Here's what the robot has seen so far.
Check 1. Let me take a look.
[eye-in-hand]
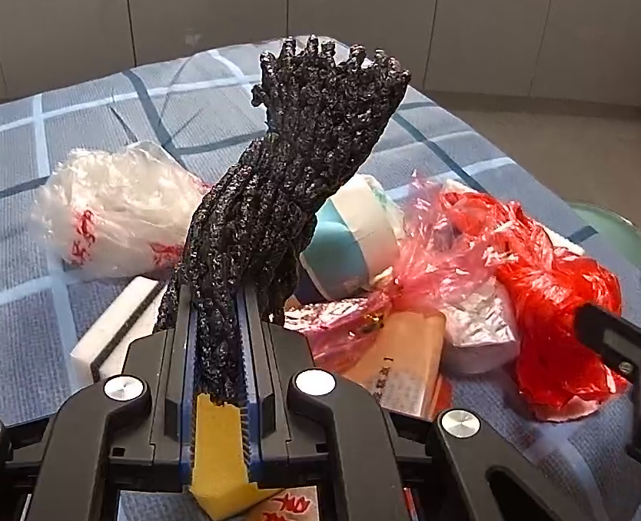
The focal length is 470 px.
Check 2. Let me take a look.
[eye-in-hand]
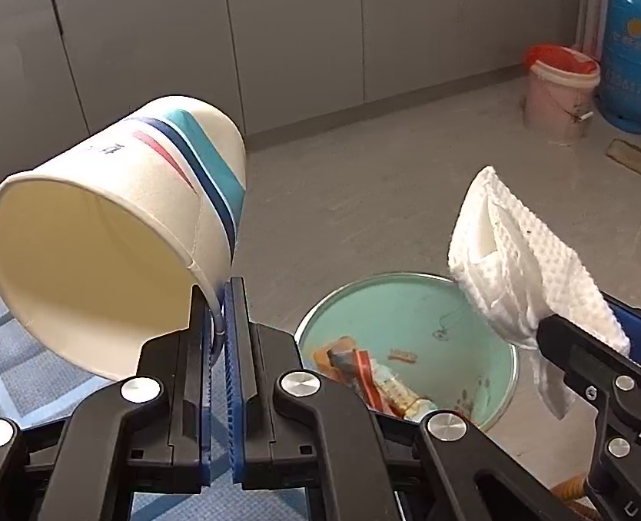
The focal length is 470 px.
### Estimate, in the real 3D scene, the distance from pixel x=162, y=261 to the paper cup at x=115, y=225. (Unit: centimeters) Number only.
1.9

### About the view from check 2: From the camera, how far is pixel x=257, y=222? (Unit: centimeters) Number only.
117.7

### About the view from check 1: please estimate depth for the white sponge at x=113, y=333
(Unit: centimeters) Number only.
18.5

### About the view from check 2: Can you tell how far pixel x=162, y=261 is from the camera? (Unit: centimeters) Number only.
14.5

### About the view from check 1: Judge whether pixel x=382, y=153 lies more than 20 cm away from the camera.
yes

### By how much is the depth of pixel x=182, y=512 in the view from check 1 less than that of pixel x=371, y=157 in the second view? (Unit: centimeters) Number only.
119.1

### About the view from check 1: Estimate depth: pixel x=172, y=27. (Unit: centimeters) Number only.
109.9

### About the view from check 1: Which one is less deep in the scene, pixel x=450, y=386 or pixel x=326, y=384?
pixel x=326, y=384

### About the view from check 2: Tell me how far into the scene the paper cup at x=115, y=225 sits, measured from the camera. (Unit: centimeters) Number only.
14.1

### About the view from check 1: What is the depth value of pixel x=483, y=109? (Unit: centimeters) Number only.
146.1

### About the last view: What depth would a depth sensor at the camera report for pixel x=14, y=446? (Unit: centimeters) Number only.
5.8

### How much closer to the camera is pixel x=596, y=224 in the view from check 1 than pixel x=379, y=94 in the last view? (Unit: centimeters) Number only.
90.9

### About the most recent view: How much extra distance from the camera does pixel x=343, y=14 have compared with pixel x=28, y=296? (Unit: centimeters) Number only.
108.8

